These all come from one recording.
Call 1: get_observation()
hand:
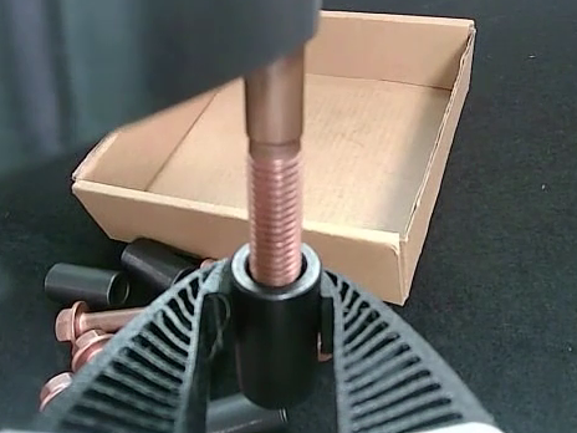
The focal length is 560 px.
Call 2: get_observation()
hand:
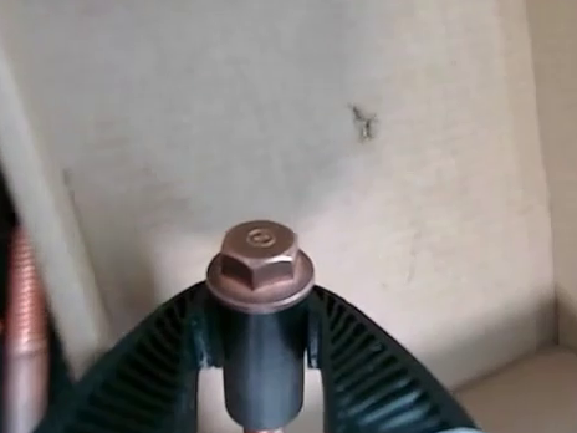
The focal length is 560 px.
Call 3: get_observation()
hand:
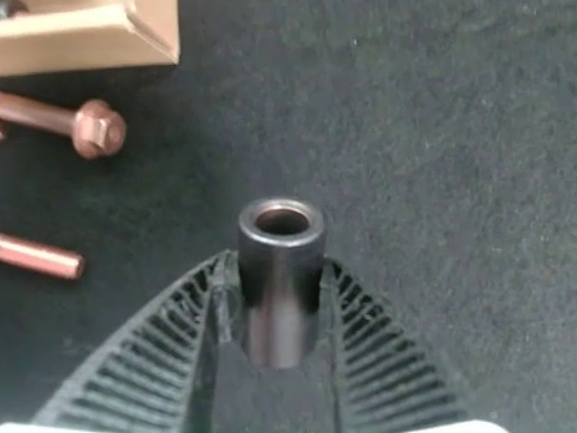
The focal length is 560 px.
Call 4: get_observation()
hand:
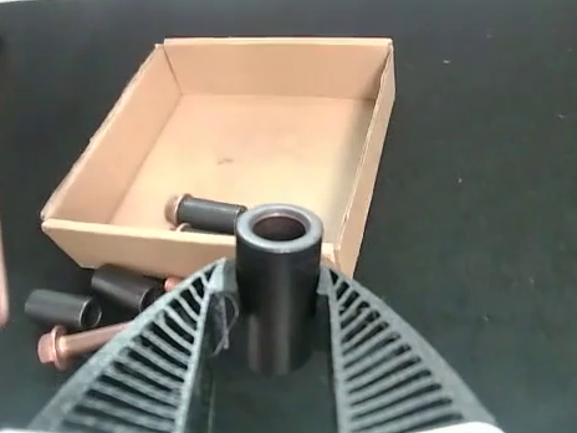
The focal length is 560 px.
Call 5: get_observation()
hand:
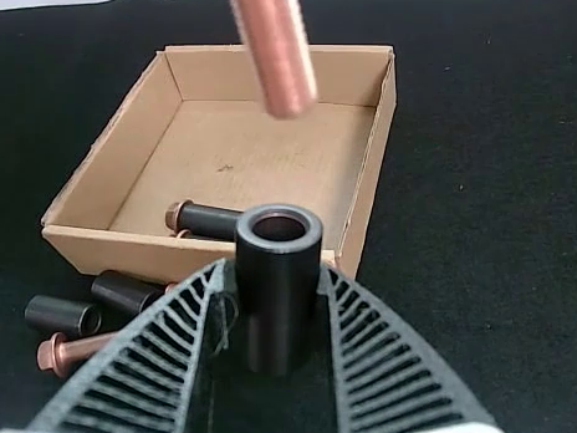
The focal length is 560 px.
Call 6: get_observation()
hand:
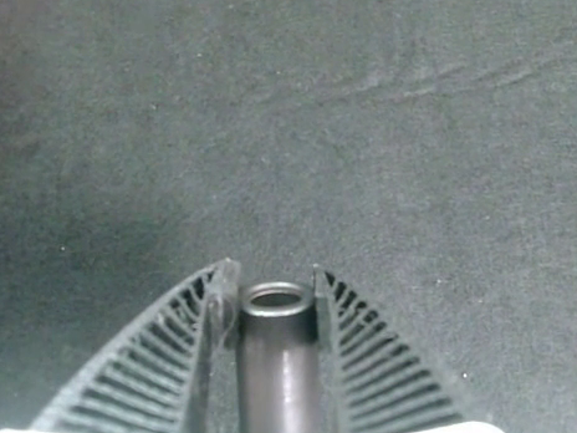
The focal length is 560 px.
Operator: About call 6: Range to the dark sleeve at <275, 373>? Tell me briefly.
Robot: Looks like 128 mm.
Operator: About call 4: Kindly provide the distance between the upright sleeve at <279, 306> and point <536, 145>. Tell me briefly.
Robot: They're about 245 mm apart.
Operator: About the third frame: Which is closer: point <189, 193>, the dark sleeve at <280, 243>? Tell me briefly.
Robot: Closer: the dark sleeve at <280, 243>
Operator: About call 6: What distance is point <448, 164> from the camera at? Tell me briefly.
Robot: Roughly 217 mm from the viewpoint.
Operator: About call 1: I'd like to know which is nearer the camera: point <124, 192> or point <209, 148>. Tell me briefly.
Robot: Point <124, 192>.
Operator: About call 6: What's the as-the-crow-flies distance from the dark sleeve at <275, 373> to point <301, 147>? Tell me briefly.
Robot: Just about 111 mm.
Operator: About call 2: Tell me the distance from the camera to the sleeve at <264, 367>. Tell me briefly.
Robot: That's 117 mm.
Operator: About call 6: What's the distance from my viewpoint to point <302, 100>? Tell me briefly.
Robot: I'd say 223 mm.
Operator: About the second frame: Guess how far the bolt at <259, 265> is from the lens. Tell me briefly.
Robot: Somewhere near 106 mm.
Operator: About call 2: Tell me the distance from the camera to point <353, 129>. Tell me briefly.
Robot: Estimated at 168 mm.
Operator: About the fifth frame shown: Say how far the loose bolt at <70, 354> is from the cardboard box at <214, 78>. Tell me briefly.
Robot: Around 202 mm.
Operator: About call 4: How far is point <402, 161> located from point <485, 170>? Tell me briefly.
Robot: Straight line: 47 mm.
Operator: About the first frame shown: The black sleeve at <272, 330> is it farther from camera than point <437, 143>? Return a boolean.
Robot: False
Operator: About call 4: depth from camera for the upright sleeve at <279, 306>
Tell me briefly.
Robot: I'd say 128 mm.
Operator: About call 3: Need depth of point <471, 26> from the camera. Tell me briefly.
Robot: About 190 mm from the camera.
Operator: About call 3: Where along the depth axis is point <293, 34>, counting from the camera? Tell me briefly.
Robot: It's 201 mm away.
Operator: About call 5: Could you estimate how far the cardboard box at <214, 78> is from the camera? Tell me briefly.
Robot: Approximately 385 mm.
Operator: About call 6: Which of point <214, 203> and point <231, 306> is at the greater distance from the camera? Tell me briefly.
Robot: Point <214, 203> is further.
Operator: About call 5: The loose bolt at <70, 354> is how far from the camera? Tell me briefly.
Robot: Maybe 276 mm.
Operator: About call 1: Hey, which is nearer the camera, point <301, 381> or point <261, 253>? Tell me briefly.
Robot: It's point <261, 253>.
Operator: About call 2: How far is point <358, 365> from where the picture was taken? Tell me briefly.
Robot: I'd estimate 97 mm.
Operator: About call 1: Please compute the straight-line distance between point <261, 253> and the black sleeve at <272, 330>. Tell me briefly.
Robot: Estimated: 17 mm.
